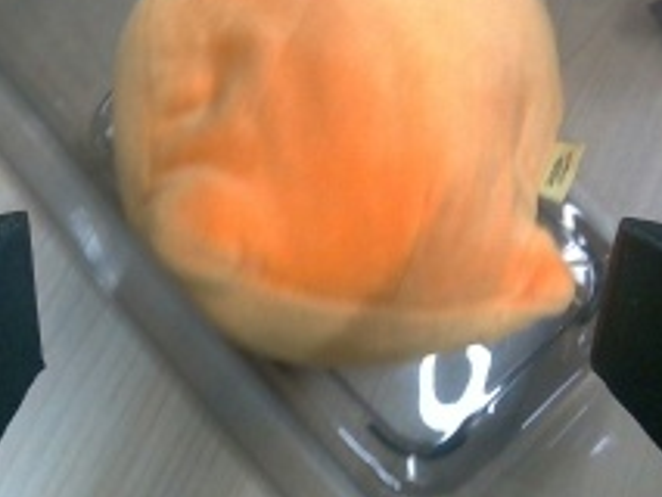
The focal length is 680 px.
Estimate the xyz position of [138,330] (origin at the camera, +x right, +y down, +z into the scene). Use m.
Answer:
(-0.069, 0.029, 0.235)

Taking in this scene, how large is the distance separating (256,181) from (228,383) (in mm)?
112

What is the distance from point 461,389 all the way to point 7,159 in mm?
187

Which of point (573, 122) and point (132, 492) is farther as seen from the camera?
point (573, 122)

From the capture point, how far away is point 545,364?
247 mm

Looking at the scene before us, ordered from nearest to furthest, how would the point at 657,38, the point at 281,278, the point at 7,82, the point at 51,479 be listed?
the point at 281,278 < the point at 51,479 < the point at 7,82 < the point at 657,38

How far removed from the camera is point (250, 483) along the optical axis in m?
0.227

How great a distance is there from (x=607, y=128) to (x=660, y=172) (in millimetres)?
25

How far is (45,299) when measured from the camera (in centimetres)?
23.4

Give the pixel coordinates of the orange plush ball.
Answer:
(343, 113)

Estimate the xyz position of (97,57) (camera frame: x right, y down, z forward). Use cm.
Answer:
(-9.3, -7.6, 25.9)

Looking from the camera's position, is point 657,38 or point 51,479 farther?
point 657,38

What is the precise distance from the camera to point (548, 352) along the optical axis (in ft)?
0.813

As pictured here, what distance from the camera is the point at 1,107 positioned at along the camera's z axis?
9.84 inches

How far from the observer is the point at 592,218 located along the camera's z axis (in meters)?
0.261

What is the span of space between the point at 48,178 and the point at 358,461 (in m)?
0.153

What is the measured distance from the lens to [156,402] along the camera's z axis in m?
0.230

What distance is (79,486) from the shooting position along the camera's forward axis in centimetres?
22.1
